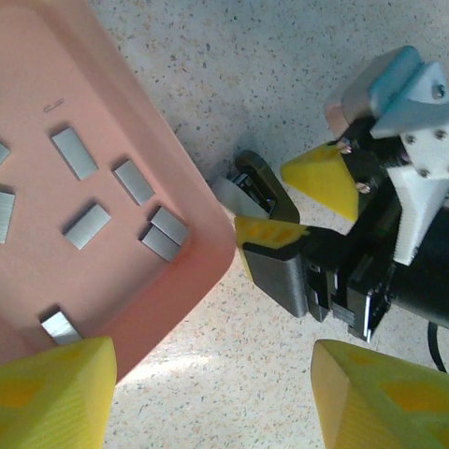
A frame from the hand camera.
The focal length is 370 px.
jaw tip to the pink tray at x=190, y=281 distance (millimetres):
127
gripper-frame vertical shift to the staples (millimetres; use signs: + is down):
-16
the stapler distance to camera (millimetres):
241
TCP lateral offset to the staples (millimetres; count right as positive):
-75
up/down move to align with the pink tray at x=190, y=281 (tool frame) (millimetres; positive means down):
58
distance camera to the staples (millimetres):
200
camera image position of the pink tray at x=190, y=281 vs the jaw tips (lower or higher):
higher
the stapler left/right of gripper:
right
